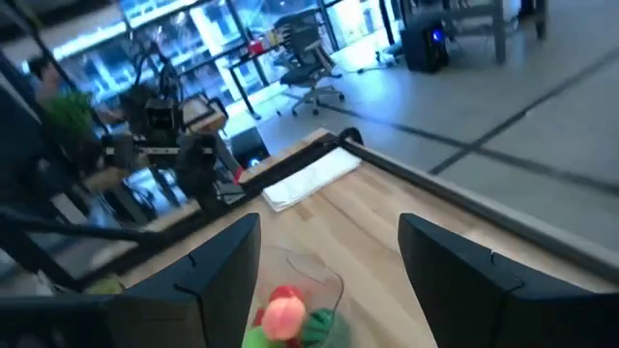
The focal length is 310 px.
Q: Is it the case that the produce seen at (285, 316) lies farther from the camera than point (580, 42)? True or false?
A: False
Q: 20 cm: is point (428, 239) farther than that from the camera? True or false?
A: False
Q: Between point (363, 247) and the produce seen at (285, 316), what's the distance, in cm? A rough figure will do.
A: 19 cm
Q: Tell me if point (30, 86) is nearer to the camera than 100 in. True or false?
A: True
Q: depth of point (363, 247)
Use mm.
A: 524 mm
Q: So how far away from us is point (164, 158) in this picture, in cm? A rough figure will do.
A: 54 cm
